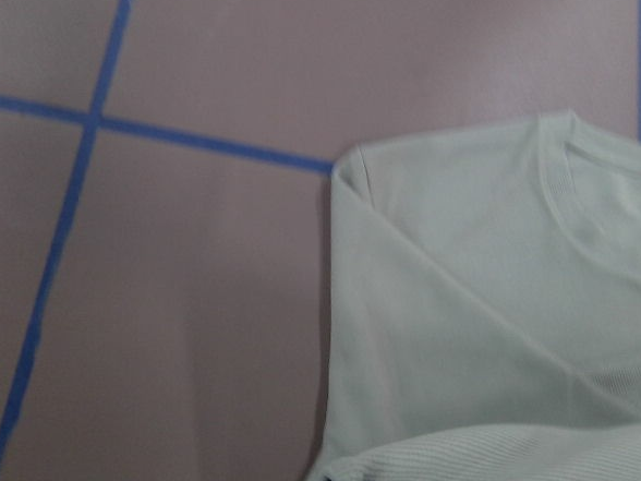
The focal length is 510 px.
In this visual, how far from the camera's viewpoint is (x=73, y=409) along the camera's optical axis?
311 millimetres

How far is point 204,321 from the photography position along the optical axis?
12.93 inches

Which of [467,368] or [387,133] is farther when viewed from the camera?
[387,133]

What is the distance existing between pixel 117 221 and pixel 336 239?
147 mm

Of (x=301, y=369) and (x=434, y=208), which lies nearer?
(x=301, y=369)

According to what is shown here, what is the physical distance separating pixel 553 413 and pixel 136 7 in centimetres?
40.5

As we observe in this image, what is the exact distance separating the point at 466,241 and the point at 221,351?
0.180 m

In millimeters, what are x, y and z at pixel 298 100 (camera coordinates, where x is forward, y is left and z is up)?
(363, 16, 100)

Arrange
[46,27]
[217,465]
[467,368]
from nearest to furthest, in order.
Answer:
[217,465]
[467,368]
[46,27]

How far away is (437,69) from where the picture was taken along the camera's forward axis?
379 mm

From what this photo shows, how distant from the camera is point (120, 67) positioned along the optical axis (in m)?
0.357

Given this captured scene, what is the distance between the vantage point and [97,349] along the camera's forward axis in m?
0.319

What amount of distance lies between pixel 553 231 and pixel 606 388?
111mm

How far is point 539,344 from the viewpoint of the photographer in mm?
343

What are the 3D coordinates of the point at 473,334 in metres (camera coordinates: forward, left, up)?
(0.341, -0.102, -0.063)

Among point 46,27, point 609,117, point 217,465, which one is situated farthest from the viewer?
point 609,117

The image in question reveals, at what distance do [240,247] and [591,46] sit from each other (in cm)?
31.2

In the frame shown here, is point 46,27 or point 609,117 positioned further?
point 609,117

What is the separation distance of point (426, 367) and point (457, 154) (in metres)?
0.151

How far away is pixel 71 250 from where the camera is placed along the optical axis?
330mm

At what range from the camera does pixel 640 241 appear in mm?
363

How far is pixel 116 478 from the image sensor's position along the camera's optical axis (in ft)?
1.002

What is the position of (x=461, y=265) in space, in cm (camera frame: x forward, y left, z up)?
(34.7, -9.6, -1.7)
